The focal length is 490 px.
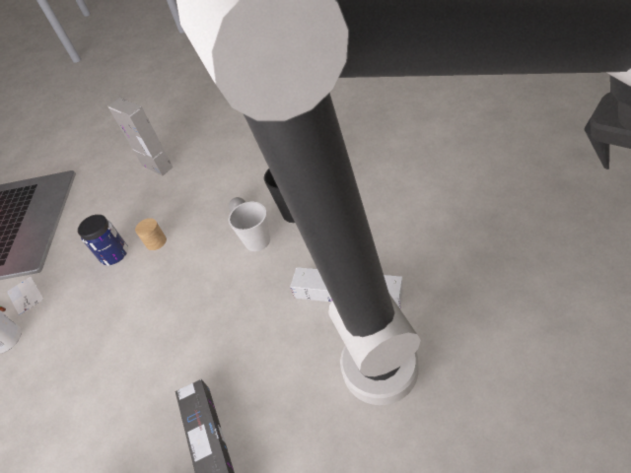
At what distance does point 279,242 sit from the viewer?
100.4cm

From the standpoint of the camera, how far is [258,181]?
1.136m

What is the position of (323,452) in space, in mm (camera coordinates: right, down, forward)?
(12, 317, 724)

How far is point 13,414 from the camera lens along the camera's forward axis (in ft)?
2.805

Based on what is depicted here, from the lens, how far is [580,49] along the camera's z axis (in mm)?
423

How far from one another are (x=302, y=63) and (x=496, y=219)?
2.374 feet

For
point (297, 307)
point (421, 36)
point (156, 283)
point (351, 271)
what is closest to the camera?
point (421, 36)

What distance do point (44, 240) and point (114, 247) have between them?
0.221 metres

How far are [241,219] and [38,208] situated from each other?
1.827ft

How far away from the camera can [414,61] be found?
0.372 m

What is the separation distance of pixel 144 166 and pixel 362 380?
31.79 inches

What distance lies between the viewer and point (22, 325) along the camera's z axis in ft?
3.218

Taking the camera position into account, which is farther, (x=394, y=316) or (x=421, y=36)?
(x=394, y=316)

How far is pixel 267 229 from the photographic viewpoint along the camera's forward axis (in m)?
0.978

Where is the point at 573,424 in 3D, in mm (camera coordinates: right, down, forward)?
(360, 262, 690)

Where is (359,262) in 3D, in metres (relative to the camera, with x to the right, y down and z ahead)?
(0.046, 0.027, 0.518)

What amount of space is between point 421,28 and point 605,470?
62.1cm

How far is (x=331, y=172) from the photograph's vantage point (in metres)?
0.418

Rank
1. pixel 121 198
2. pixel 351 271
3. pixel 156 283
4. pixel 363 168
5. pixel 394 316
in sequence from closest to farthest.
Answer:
pixel 351 271 → pixel 394 316 → pixel 156 283 → pixel 363 168 → pixel 121 198

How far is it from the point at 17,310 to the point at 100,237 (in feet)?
0.766

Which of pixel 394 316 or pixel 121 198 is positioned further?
pixel 121 198

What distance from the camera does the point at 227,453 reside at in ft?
2.409

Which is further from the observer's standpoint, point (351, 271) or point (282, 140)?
point (351, 271)
